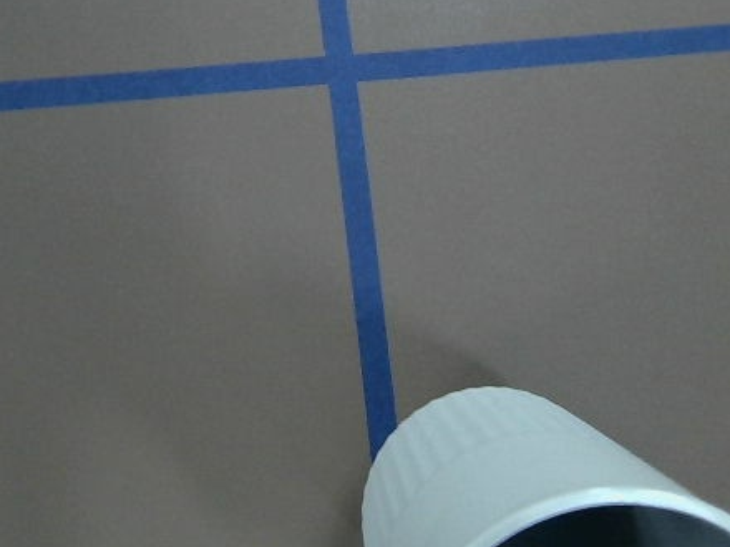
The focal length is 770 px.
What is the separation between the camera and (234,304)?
0.25 meters

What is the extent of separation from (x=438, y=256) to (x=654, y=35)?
114mm

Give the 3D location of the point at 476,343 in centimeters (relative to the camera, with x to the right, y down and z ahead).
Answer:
(3.8, 2.4, 26.2)

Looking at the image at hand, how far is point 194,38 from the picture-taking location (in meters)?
0.26

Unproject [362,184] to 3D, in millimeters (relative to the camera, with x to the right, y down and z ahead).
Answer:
(-1, -30, 261)

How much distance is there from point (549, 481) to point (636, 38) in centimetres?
18.4

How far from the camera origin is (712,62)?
28.1 cm

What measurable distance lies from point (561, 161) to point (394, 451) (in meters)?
0.12

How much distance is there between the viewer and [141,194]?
0.822 feet

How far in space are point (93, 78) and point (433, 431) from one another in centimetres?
16.0

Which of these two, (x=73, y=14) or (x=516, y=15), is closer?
(x=73, y=14)

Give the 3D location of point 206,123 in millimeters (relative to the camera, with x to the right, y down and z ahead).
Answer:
(-53, -51, 255)

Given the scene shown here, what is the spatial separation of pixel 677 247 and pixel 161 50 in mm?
191

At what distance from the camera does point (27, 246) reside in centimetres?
24.4

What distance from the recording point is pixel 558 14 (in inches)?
10.82

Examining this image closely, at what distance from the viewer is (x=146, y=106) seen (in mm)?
253

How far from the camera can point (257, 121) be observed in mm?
258

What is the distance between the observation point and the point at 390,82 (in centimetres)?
26.5

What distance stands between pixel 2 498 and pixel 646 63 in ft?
0.86

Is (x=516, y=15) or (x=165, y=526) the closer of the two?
(x=165, y=526)

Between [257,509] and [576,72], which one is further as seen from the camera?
[576,72]
